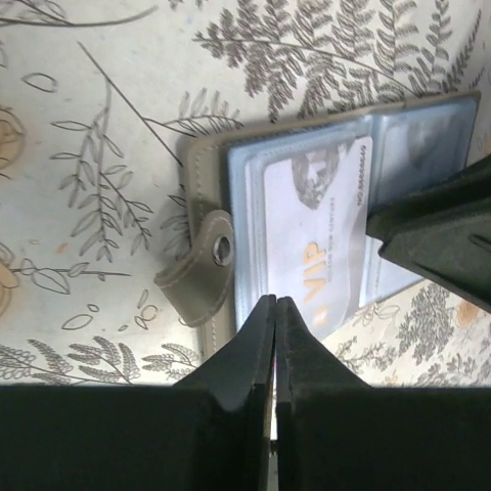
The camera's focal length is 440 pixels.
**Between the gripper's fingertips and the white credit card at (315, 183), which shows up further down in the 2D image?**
The gripper's fingertips are further down in the 2D image.

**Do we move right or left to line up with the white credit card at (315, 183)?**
Easy: right.

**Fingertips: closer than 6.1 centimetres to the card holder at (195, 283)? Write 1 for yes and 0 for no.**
1

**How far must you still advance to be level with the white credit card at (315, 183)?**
Around 45 millimetres forward.

